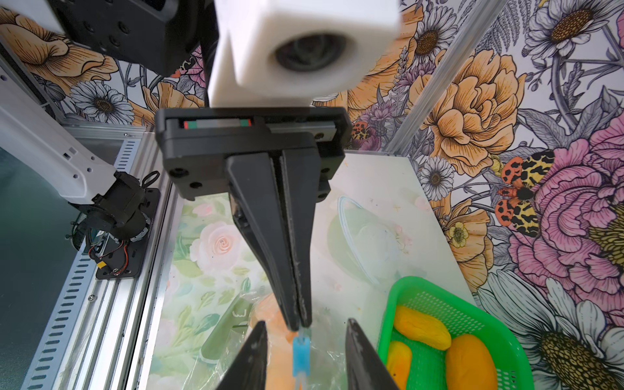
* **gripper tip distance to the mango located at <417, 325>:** 0.438 metres.
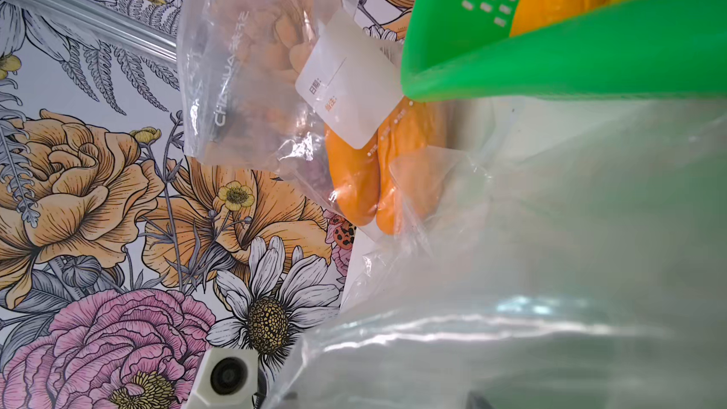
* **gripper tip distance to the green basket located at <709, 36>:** 0.120 metres.
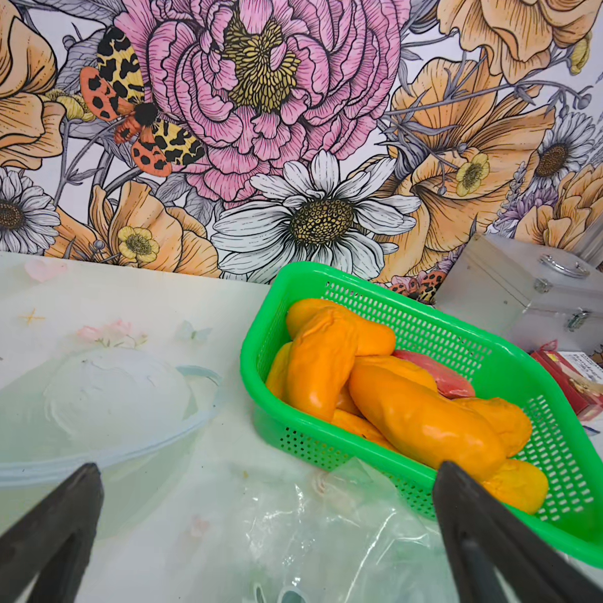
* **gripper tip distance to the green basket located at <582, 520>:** 0.394 metres.
